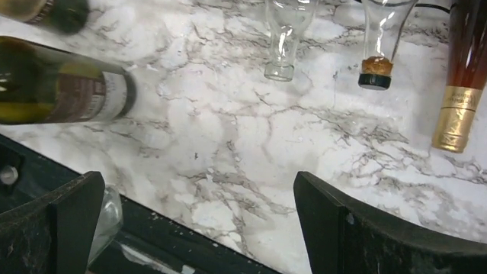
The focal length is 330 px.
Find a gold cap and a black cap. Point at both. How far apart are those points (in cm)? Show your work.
Gold cap: at (462, 97), depth ≈ 30.7 cm
Black cap: at (374, 82), depth ≈ 30.8 cm
Offset across the image ≈ 8.4 cm
Depth offset = 30.8 - 30.7 = 0.1 cm
Distance = √(offset across the image² + depth offset²) = √(8.4² + 0.1²) = 8.4 cm
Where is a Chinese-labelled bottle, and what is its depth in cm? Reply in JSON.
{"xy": [486, 12], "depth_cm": 29.3}
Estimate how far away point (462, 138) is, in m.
0.31
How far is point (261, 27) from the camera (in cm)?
39.8
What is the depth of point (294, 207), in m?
0.41
